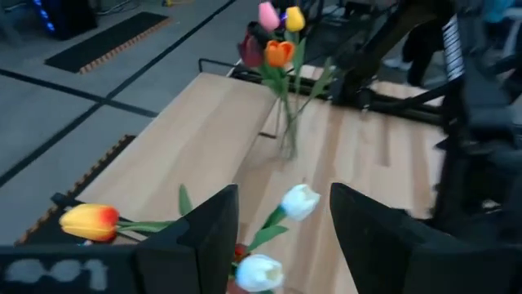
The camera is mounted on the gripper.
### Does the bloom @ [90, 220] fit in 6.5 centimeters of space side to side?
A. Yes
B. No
A

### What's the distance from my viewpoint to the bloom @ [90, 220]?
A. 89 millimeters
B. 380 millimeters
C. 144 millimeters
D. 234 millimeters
D

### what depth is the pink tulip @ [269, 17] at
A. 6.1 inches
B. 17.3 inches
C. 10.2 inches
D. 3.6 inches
B

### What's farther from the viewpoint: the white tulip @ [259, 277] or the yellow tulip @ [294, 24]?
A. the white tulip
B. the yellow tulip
B

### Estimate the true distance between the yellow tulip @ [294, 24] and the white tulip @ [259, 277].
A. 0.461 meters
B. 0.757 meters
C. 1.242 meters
A

